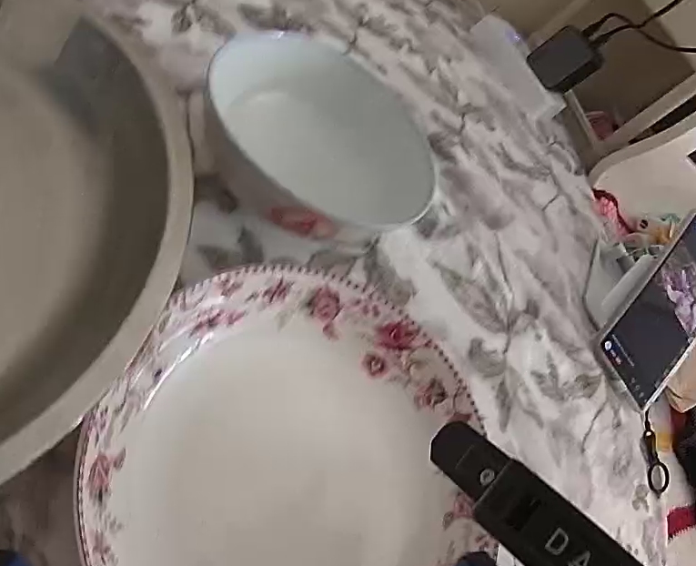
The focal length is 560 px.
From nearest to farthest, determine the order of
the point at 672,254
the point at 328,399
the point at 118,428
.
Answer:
the point at 118,428, the point at 328,399, the point at 672,254

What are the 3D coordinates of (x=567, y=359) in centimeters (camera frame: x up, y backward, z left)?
(-4.6, -36.6, -15.4)

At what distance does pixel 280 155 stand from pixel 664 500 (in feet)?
1.322

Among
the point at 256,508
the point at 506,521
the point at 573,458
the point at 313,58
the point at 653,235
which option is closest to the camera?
the point at 506,521

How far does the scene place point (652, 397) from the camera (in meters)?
0.391

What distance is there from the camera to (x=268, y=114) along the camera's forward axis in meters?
0.262

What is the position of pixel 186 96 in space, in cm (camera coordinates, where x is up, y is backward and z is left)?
(10.2, -27.6, 8.0)

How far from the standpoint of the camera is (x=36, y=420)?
11.4 centimetres

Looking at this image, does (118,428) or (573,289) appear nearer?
(118,428)

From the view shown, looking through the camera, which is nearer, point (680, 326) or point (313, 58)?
point (313, 58)

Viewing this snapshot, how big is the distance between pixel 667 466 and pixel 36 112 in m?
0.529

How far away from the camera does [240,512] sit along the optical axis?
19.0 cm

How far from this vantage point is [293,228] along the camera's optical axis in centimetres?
23.0

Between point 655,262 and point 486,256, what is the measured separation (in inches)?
6.18

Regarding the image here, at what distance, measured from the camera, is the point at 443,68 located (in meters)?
0.459

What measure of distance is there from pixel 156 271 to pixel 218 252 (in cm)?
8.7

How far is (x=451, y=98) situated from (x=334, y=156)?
206 millimetres

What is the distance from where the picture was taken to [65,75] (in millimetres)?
195

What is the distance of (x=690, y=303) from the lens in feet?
1.295

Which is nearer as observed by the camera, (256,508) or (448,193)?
(256,508)

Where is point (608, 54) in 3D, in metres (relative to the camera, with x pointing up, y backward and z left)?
(0.349, -0.711, -0.389)

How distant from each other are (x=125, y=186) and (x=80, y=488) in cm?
10.4

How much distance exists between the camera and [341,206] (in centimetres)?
26.1
